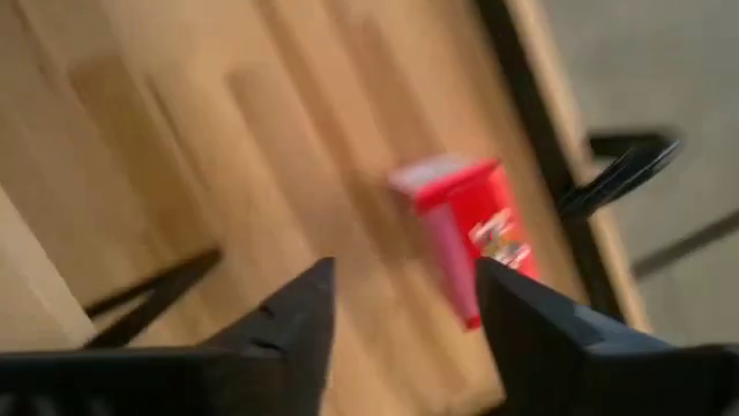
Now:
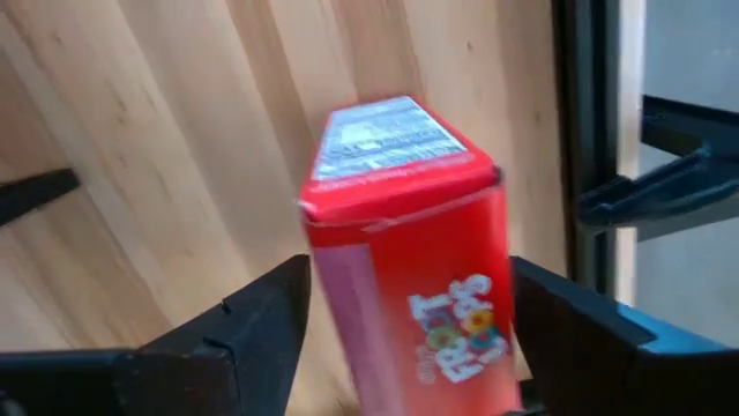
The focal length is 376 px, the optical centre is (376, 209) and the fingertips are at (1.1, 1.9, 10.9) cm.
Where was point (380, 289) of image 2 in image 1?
[457, 224]
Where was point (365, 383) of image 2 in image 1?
[454, 280]
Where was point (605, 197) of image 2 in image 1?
[577, 194]
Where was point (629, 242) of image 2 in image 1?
[605, 225]
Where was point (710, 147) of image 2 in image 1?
[637, 145]
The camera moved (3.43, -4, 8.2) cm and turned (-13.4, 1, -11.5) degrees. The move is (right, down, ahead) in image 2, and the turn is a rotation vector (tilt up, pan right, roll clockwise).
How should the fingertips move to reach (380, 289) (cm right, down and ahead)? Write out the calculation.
Same point in image 1: (457, 224)
Lens distortion: small
Without the rotation = (457, 224) rotated by (13.4, -1, 11.5) degrees = (455, 151)
Shift in y = 151 - 289 = -138 px
Pixels from centre = 151 - 209 = -58 px
Depth = (focal length × move down - pixels from centre × move ahead) / shift = (376 × (-4) - (-58) × 8.2) / (-138) = (-1504 - (-475.6)) / (-138) = -1028.4 / (-138) = 7.5 cm
Right of the camera = (x - centre x) × depth / focal length = (380 - 376) × 7.5 / 376 = 0.1 cm
Down from the camera = (y - centre y) × depth / focal length = (289 - 209) × 7.5 / 376 = 1.6 cm
Offset = (right, down, depth) - fingertips = (0.1, 1.6, 7.5) - (1.1, 1.9, 10.9) = (-1.0, -0.3, -3.4) cm
Between the fingers? maybe
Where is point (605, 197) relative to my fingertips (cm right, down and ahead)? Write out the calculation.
Same point in image 1: (577, 194)
Lens distortion: small
Without the rotation = (577, 194) rotated by (13.4, -1, 11.5) degrees = (581, 146)
Shift in y = 146 - 197 = -51 px
Pixels from centre = 146 - 209 = -63 px
Depth = (focal length × move down - pixels from centre × move ahead) / shift = (376 × (-4) - (-63) × 8.2) / (-51) = (-1504 - (-516.6)) / (-51) = -987.4 / (-51) = 19.4 cm
Right of the camera = (x - centre x) × depth / focal length = (605 - 376) × 19.4 / 376 = 11.8 cm
Down from the camera = (y - centre y) × depth / focal length = (197 - 209) × 19.4 / 376 = -0.6 cm
Offset = (right, down, depth) - fingertips = (11.8, -0.6, 19.4) - (1.1, 1.9, 10.9) = (10.7, -2.5, 8.5) cm
Between the fingers? no
